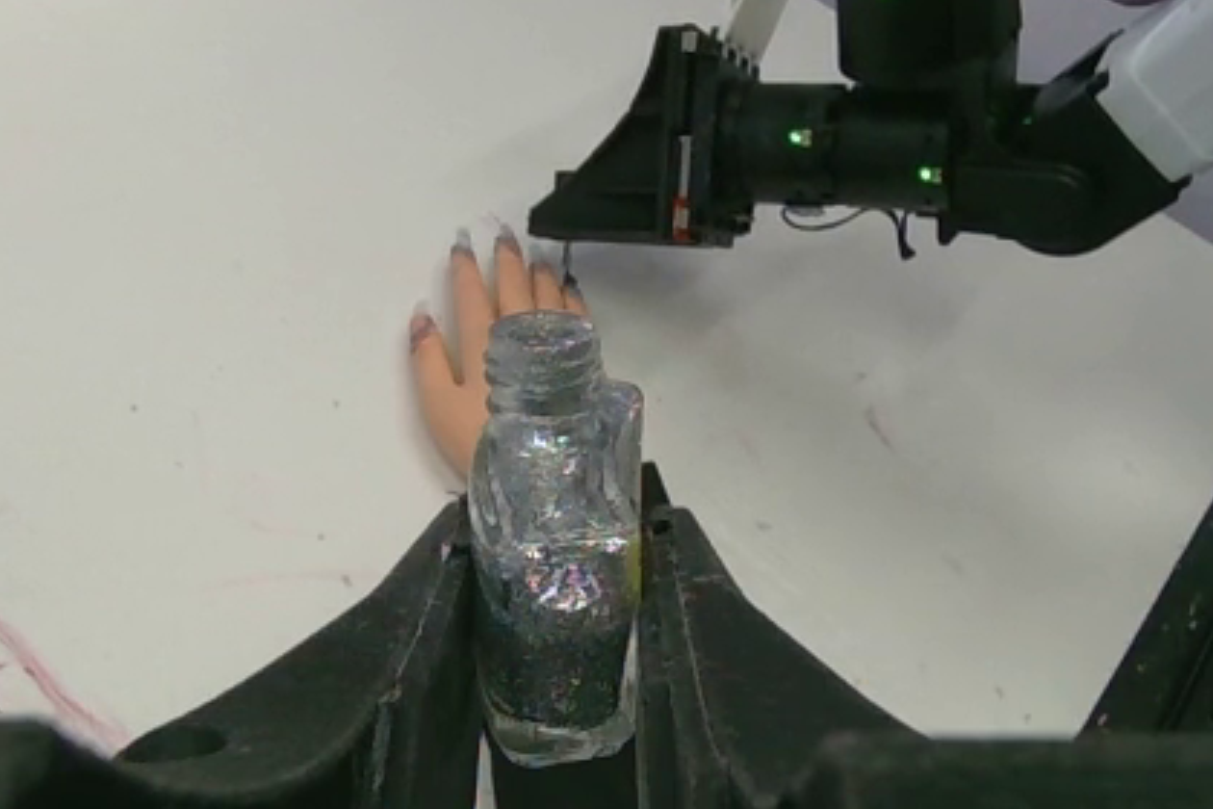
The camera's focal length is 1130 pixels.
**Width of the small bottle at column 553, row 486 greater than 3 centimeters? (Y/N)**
N

